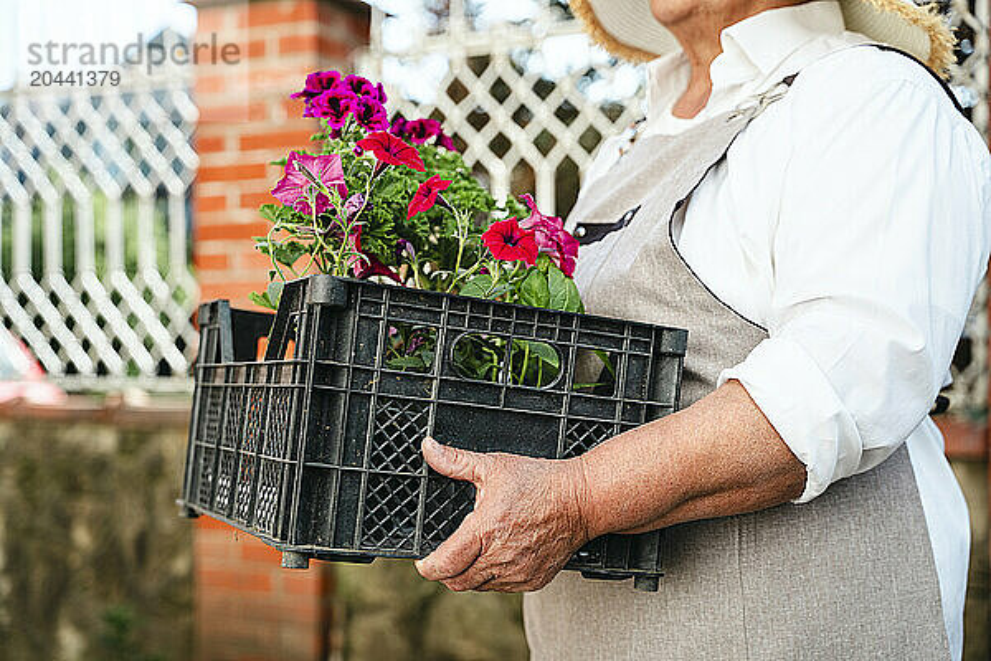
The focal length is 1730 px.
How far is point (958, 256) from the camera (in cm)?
143.4
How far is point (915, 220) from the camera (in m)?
1.408
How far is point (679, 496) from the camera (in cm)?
142.4
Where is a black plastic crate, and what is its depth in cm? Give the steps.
Location: (374, 415)
Edges: (190, 430), (676, 400)
Span in pixels = √((676 - 190)² + (430 - 400)²) = 487 px
Physical span ≈ 39.9 cm
Distance = focal length × physical span / span in pixels = 1730 × 39.9 / 487 = 141.7 cm
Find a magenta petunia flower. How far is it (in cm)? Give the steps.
Location: (552, 237)
Edges: (521, 197), (573, 271)
Span in pixels = √((573 - 521)² + (271 - 197)²) = 90 px
Physical span ≈ 8.3 cm
Distance = focal length × physical span / span in pixels = 1730 × 8.3 / 90 = 159.5 cm
